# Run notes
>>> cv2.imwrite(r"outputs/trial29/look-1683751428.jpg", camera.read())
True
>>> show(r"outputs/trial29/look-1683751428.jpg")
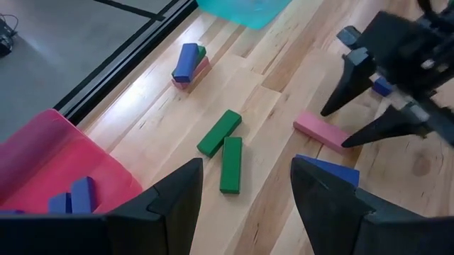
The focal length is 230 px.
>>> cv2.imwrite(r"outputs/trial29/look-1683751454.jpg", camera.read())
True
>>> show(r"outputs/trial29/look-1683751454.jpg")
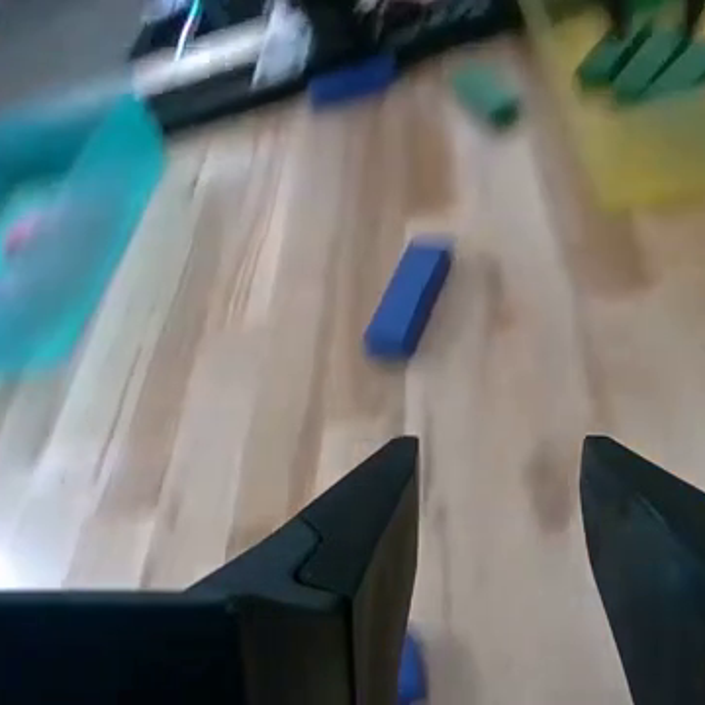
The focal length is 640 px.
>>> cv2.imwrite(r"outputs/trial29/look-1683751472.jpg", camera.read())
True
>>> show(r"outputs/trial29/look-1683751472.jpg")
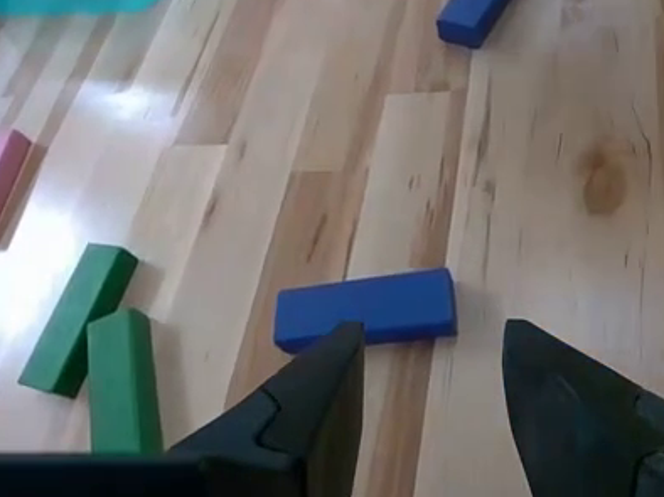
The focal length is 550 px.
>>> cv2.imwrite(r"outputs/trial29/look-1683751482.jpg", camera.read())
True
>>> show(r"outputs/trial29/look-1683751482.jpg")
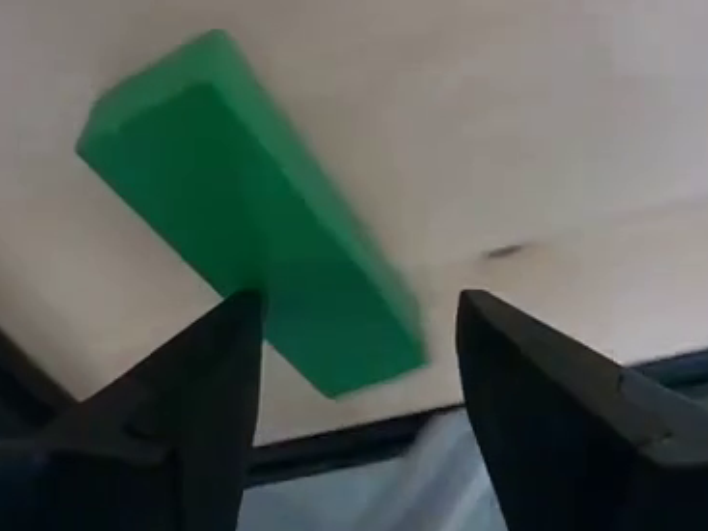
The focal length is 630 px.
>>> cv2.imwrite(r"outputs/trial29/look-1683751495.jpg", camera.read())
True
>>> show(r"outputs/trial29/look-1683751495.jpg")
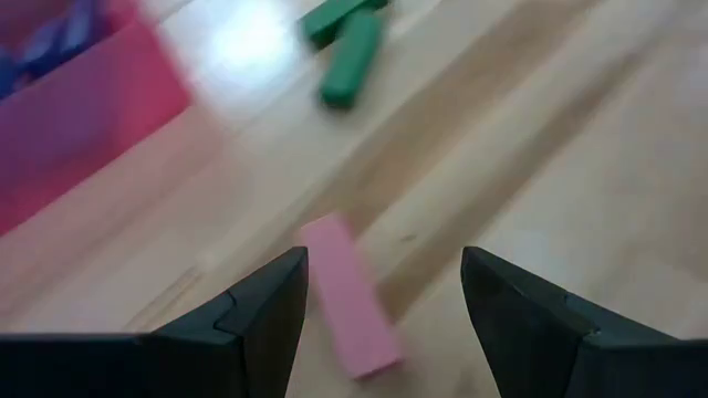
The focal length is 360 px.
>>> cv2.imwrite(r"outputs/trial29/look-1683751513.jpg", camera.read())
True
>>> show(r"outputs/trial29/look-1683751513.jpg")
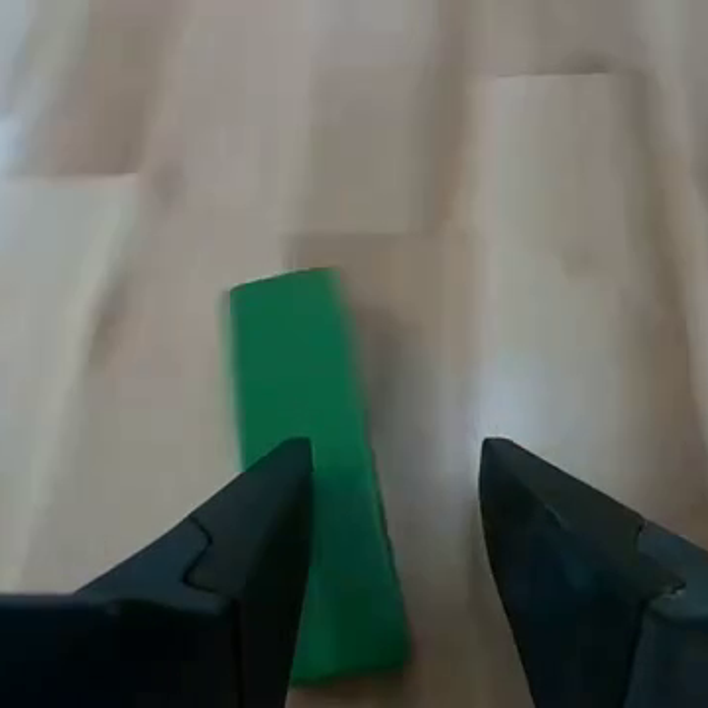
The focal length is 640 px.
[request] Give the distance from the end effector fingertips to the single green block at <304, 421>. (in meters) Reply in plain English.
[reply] My estimate: 0.020 meters.
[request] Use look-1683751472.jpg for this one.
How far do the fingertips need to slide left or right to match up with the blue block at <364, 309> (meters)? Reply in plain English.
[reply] 0.021 meters to the left.
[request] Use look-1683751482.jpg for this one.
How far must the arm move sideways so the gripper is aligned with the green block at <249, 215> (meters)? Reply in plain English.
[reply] 0.020 meters to the left to line up with the green block at <249, 215>.
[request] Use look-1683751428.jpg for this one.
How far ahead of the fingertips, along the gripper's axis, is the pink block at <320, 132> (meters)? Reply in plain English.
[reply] Approx. 0.187 meters.
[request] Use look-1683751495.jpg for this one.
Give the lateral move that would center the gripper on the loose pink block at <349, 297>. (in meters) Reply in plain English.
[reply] Approximately 0.014 meters to the left.
